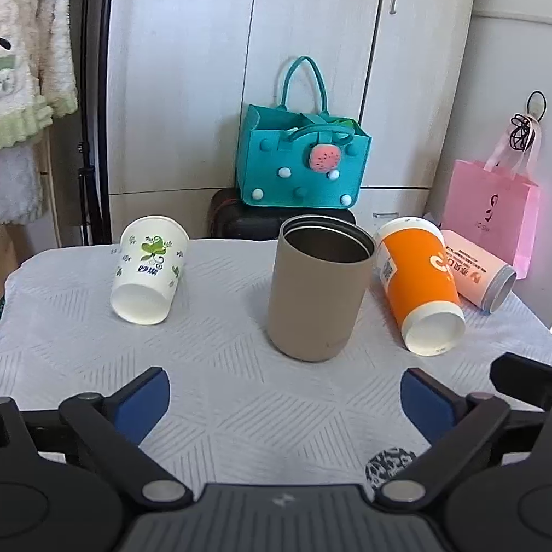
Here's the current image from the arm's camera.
Question: Would nudging the camera leftward bring the paper cup located at (152,242) closer to the middle of the view? Format: JSON
Answer: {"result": "yes"}

Question: If I tell someone standing where the camera is to look left of the tan metal cup located at (323,269) to find the paper cup located at (152,242), is that correct advice? Format: JSON
Answer: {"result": "yes"}

